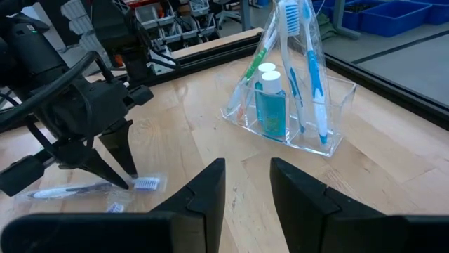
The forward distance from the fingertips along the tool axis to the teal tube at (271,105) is 185 mm.
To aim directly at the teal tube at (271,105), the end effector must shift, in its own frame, down.
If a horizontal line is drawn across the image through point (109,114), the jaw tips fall below it.
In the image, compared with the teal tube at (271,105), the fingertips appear lower.
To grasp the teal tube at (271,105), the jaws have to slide right.
